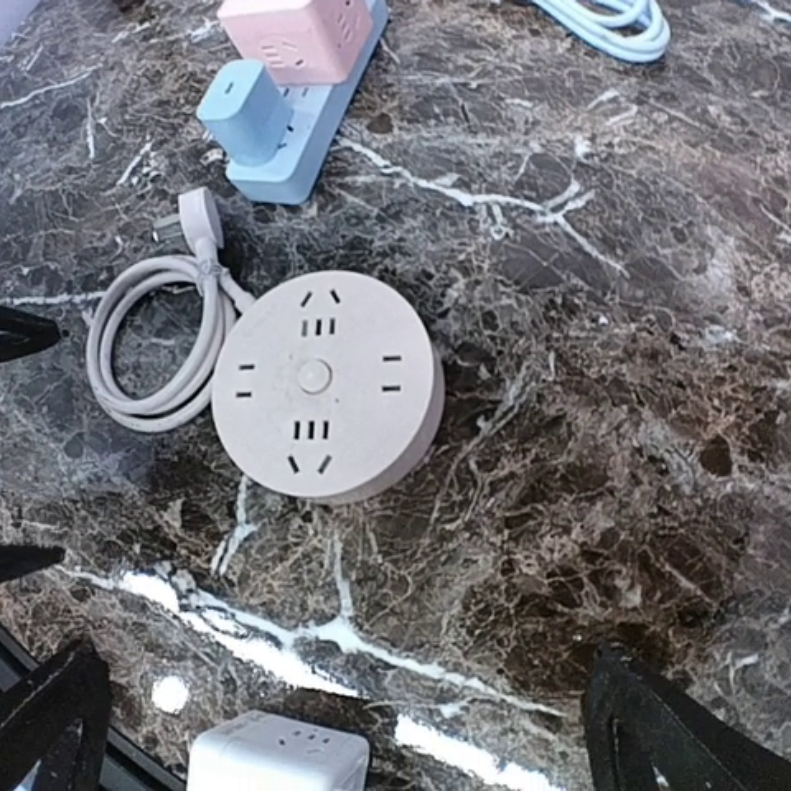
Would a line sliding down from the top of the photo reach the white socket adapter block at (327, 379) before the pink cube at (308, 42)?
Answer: No.
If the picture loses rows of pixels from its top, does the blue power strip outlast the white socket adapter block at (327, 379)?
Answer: No.
